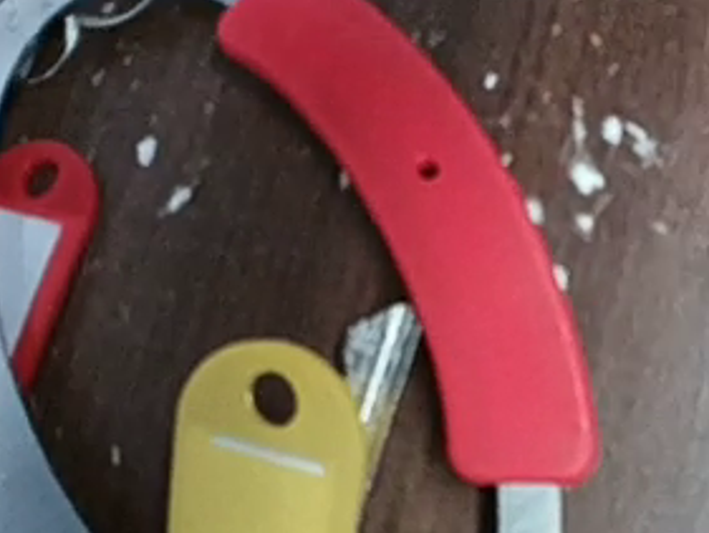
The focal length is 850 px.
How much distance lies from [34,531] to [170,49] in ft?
0.235

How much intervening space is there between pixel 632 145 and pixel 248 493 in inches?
2.61

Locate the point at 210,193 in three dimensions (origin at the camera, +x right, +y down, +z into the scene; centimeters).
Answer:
(-2.0, -1.0, 11.7)

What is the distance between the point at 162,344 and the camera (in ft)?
0.367

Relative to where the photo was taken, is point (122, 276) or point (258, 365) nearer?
point (258, 365)

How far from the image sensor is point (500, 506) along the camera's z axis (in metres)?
0.096

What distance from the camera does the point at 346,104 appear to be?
0.112 metres

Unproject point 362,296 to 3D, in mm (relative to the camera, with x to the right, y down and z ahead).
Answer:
(1, 4, 109)

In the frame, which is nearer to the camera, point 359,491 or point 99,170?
point 359,491

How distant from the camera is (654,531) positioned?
0.094 metres

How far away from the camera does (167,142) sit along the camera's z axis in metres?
0.121

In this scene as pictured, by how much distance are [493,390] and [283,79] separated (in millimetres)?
51

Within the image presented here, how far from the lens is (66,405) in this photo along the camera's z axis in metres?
0.112

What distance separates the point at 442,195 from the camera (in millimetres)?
105

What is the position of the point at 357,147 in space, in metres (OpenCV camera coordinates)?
(0.000, -0.015, 0.110)

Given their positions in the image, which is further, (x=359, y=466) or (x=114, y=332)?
(x=114, y=332)

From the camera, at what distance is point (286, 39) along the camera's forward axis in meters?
0.116

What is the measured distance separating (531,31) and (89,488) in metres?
0.087

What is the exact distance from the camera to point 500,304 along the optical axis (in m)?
0.100

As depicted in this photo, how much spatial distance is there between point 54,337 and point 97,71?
0.136ft

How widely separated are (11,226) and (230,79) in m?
0.038
